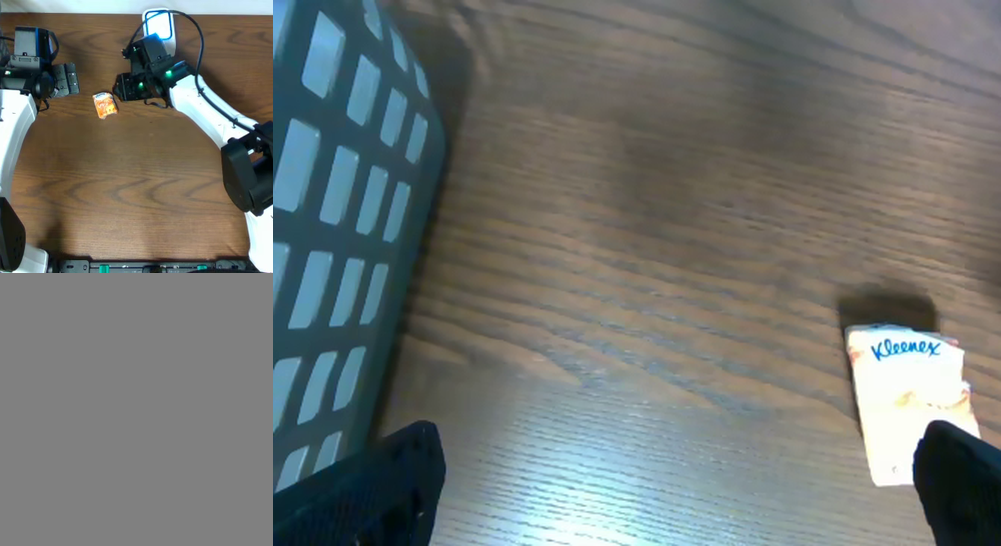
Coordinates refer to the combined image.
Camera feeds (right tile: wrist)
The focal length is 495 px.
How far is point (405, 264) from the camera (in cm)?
24.1
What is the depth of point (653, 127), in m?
0.271
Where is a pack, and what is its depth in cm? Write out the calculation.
Location: (905, 397)
Endpoints: (857, 409), (969, 386)
Span in the image = sqrt((969 - 857)^2 + (409 - 386)^2) = 114 px
Physical span: about 5.3 cm
Depth = focal length * physical span / span in the image = 495 * 5.3 / 114 = 23.0 cm
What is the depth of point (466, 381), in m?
0.256
